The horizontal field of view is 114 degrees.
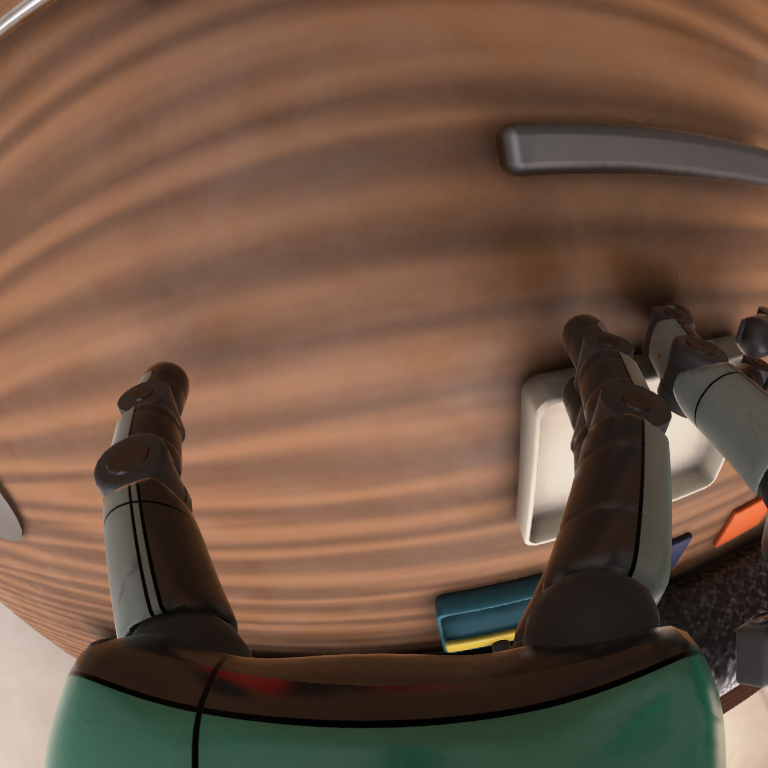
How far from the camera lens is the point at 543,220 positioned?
0.12 m

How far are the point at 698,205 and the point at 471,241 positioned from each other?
0.11 meters

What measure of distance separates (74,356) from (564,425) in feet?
0.79

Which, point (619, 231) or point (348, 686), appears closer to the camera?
point (348, 686)

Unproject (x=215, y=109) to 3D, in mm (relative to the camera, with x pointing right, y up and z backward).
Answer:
(-58, 94, -99)

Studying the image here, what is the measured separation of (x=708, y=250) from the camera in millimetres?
126

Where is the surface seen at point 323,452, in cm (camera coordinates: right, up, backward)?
(-2.8, -3.2, -17.5)

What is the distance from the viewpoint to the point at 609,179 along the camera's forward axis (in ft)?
0.37

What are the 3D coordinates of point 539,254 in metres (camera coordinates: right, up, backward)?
(0.058, 0.049, -0.130)

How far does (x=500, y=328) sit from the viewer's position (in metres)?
0.15

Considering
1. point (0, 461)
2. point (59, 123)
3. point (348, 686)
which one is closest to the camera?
point (348, 686)

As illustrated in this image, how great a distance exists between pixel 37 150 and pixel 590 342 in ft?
0.73

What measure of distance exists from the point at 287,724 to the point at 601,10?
0.20m

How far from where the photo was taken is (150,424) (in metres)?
0.09

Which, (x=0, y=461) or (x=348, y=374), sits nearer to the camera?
(x=348, y=374)

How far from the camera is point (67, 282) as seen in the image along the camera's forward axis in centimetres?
12.5

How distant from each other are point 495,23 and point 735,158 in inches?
4.12

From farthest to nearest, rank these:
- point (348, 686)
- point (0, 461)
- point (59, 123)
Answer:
point (0, 461), point (59, 123), point (348, 686)

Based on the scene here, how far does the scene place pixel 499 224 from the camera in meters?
0.12

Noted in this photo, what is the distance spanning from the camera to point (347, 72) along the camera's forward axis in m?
0.10

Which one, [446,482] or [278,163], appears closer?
[278,163]

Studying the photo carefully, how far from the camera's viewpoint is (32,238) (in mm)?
112

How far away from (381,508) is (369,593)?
0.320 ft
